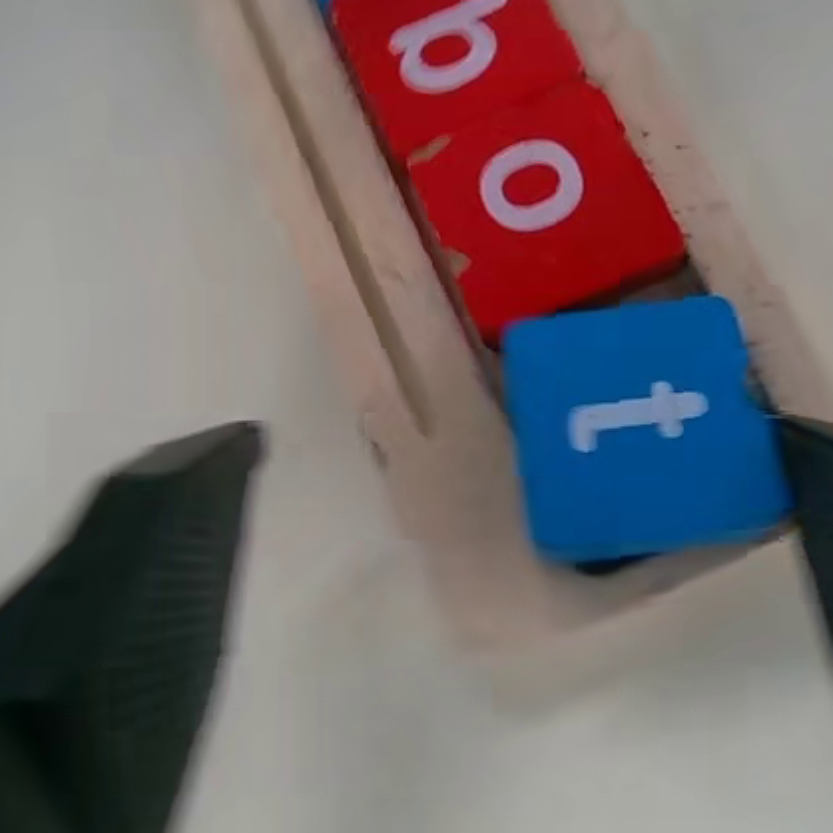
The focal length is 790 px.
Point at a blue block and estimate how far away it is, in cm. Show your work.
Location: (648, 455)
Endpoints: (518, 449), (762, 413)
Size in the image = sqrt((762 - 518)^2 + (449 - 413)^2) = 247 px
True size: about 3.0 cm
Distance from the camera = focal length * true size / size in the image = 790 * 3.0 / 247 = 9.6 cm
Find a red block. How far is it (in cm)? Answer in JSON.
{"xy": [449, 40], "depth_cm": 11.7}
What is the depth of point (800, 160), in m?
0.133
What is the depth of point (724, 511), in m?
0.093
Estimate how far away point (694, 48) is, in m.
0.142
